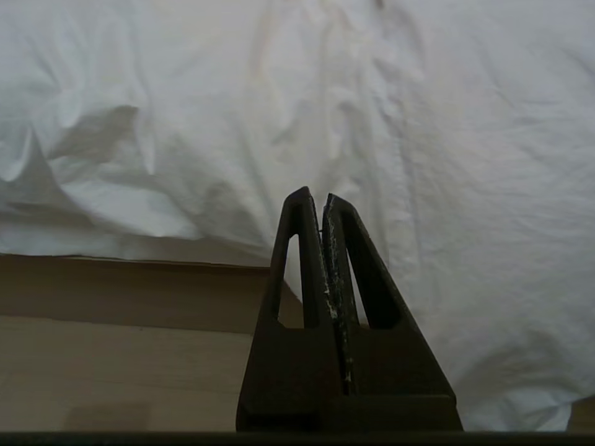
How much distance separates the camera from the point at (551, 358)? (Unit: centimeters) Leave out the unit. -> 39.8
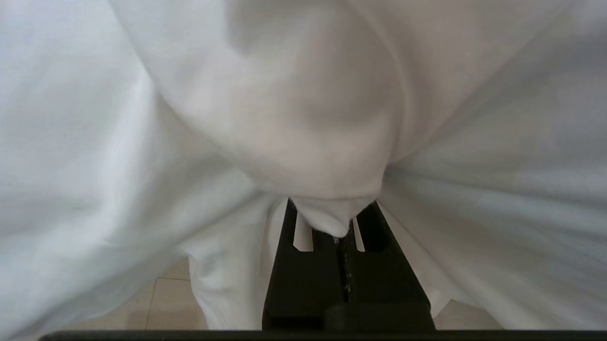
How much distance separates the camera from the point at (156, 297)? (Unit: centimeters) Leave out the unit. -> 65.6
